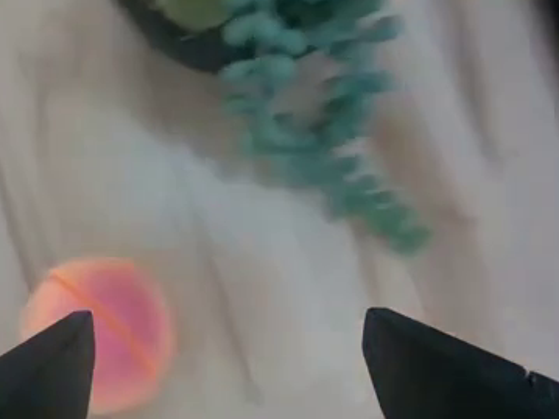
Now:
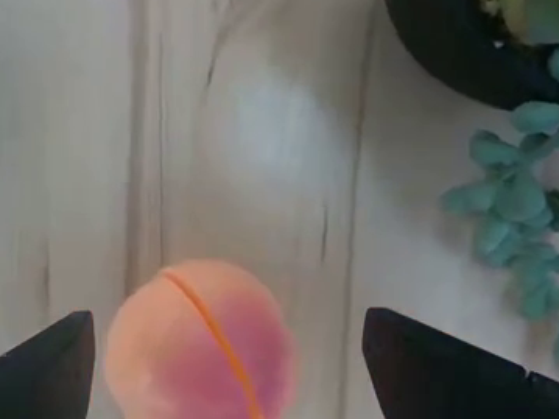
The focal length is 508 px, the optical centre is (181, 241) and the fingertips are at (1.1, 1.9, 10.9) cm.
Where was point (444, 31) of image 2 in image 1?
[159, 40]
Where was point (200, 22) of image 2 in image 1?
[20, 88]
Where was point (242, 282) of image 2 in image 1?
[108, 264]
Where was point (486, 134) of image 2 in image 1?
[228, 96]
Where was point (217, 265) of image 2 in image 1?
[89, 259]
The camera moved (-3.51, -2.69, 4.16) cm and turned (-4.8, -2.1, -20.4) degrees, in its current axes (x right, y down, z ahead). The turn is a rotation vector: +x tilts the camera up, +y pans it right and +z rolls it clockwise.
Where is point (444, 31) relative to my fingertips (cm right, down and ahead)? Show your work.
Match in image 1: (159, 40)
Lens distortion: small
Without the rotation = (159, 40) rotated by (4.8, 2.1, 20.4) degrees = (259, -2)
Disparity in x = 259 - 444 = -185 px
Pixels from centre = 259 - 181 = 78 px
Depth = (focal length * move right - pixels from centre * move ahead) / disparity = (508 * (-3.51) - 78 * 4.16) / (-185) = (-1783.08 - 324.48) / (-185) = -2107.56 / (-185) = 11.4 cm
Right of the camera = (x - centre x) * depth / focal length = (444 - 181) * 11.4 / 508 = 5.9 cm
Down from the camera = (y - centre y) * depth / focal length = (31 - 241) * 11.4 / 508 = -4.7 cm
From the fingertips = (right, down, depth) - fingertips = (5.9, -4.7, 11.4) - (1.1, 1.9, 10.9) = (4.8, -6.6, 0.5) cm
Would the fingertips close on that exact spot? no
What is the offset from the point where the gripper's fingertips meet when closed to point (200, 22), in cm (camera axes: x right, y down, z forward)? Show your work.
Match in image 1: (20, 88)
Lens distortion: small
Without the rotation = (20, 88) rotated by (4.8, 2.1, 20.4) degrees = (107, -2)
Disparity in x = 107 - 200 = -93 px
Pixels from centre = 107 - 181 = -74 px
Depth = (focal length * move right - pixels from centre * move ahead) / disparity = (508 * (-3.51) - (-74) * 4.16) / (-93) = (-1783.08 - (-307.84)) / (-93) = -1475.24 / (-93) = 15.9 cm
Right of the camera = (x - centre x) * depth / focal length = (200 - 181) * 15.9 / 508 = 0.6 cm
Down from the camera = (y - centre y) * depth / focal length = (22 - 241) * 15.9 / 508 = -6.9 cm
From the fingertips = (right, down, depth) - fingertips = (0.6, -6.9, 15.9) - (1.1, 1.9, 10.9) = (-0.5, -8.8, 5.0) cm
Would the fingertips close on that exact spot? no
